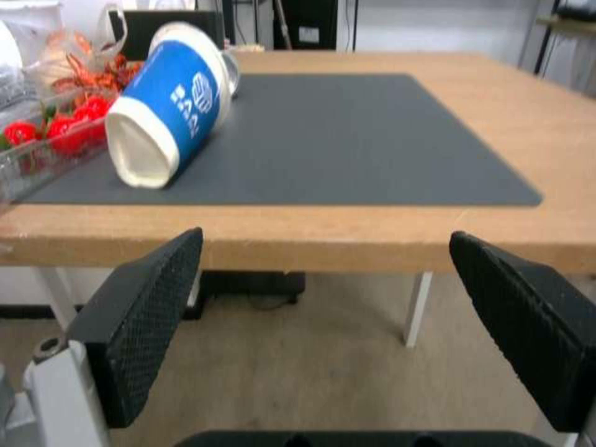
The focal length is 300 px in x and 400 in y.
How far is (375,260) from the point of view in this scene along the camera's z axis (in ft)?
0.676

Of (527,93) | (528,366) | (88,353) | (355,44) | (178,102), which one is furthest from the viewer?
(355,44)

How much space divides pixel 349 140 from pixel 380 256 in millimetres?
156

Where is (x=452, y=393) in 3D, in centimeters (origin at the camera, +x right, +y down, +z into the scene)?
(48.1, 38.5, 92.5)

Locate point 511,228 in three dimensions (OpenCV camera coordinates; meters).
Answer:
(0.153, 0.000, 0.212)

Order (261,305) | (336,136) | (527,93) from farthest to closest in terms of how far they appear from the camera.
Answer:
(261,305)
(527,93)
(336,136)

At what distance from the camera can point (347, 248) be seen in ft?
0.668

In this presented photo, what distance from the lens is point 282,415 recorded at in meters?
0.884

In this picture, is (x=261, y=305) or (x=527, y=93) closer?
(x=527, y=93)

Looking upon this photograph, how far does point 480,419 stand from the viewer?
0.864m

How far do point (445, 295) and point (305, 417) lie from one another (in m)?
0.707

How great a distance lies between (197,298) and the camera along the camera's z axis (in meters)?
1.136

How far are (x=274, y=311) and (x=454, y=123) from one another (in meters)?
0.906

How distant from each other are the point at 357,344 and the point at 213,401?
19.56 inches

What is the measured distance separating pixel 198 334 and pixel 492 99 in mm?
1003

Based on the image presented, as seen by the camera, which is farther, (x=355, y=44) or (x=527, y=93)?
(x=355, y=44)

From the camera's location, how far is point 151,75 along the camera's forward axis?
9.56 inches

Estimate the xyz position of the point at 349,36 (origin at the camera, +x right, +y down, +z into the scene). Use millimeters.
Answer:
(444, -1236, 2566)

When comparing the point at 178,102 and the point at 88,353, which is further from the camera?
the point at 178,102

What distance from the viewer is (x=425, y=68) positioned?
61.8 cm

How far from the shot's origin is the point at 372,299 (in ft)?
3.960

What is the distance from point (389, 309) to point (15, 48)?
1.145 metres

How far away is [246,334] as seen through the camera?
1.080m
